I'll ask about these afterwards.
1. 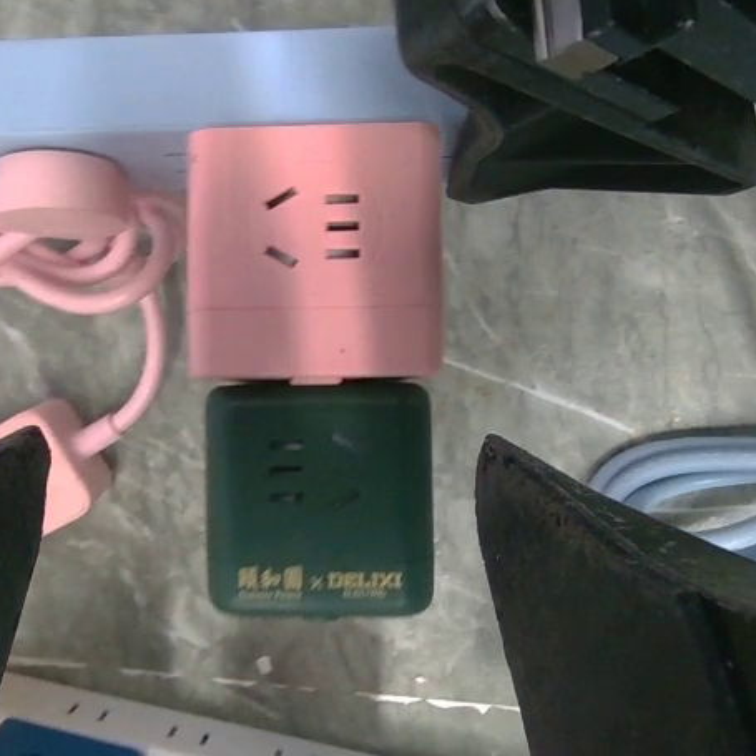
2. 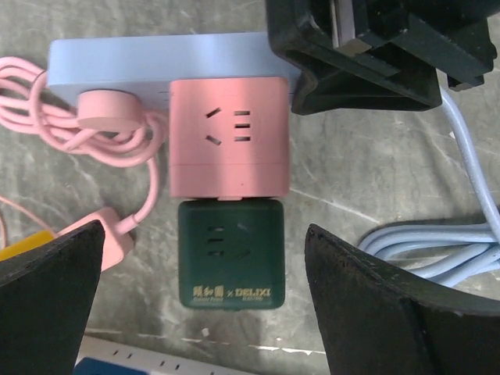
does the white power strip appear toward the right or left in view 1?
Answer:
left
